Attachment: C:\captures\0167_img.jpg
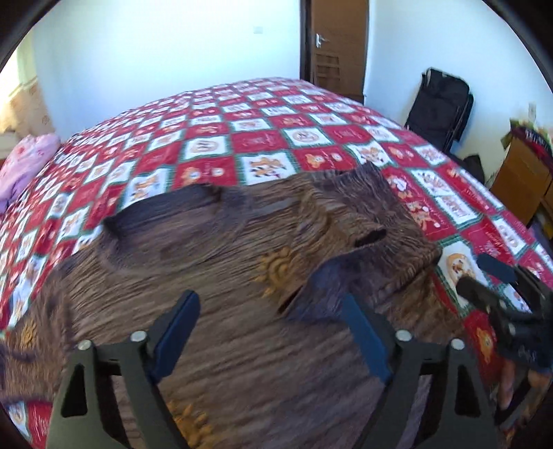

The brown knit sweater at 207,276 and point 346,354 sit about 13 cm from each other.
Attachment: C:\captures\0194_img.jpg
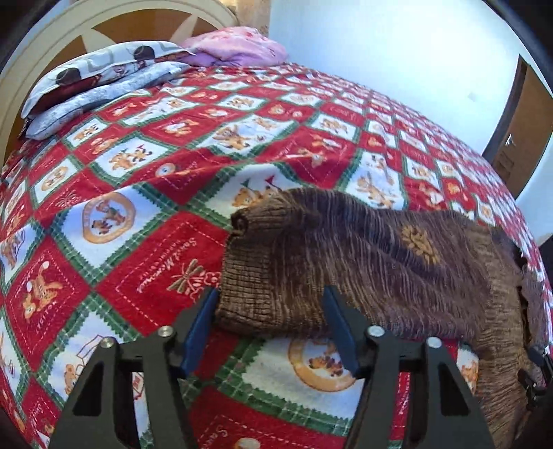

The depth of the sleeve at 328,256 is 15 cm.
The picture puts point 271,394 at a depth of 9 cm.
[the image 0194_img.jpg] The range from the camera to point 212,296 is 10 cm.
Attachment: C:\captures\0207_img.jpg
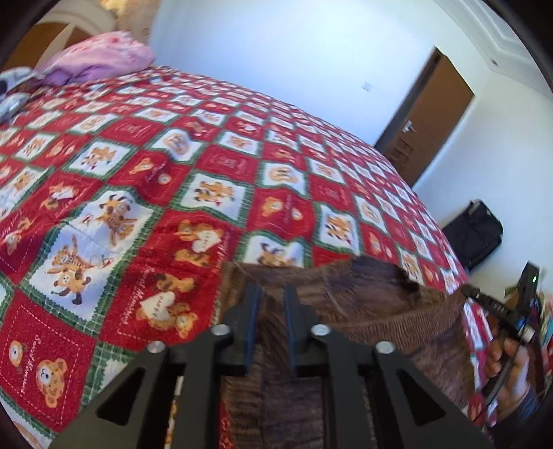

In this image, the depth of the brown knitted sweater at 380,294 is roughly 23 cm.
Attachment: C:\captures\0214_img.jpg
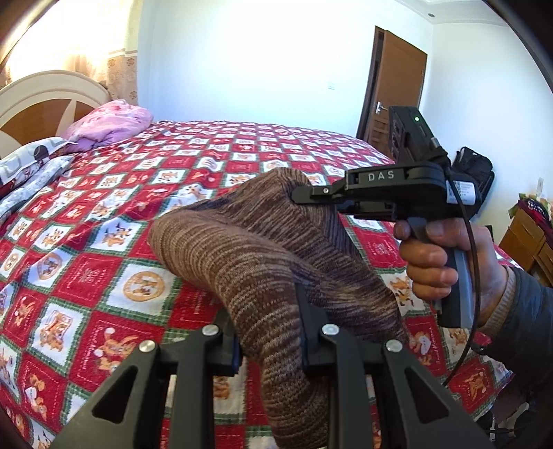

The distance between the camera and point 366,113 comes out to 202 cm.
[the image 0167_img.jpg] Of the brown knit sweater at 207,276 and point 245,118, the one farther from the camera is point 245,118.
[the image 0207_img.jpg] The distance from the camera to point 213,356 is 6 cm.
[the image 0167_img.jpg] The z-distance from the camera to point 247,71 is 160 cm.
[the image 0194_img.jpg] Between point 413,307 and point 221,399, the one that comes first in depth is point 221,399.
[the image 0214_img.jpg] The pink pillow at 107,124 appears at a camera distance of 73 cm.
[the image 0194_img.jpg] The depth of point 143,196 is 15 cm.
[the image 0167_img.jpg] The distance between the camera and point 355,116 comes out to 47 cm.
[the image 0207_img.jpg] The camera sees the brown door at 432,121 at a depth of 157 cm.
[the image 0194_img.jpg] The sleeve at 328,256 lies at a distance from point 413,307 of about 8 cm.
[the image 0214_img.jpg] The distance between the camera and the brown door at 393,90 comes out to 175 cm.
